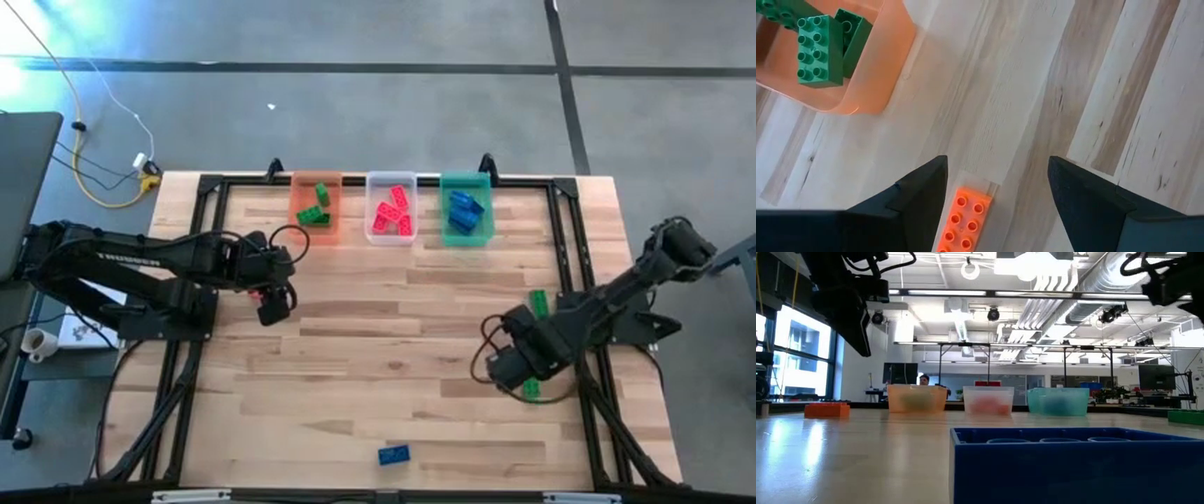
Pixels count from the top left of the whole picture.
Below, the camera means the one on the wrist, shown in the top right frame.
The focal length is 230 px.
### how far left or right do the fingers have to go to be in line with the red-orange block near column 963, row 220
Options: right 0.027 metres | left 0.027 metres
left 0.027 metres

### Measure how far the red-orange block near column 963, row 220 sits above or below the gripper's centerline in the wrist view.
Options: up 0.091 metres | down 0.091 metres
down 0.091 metres

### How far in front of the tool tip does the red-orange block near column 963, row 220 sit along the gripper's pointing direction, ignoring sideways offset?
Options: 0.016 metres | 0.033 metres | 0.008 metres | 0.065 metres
0.065 metres

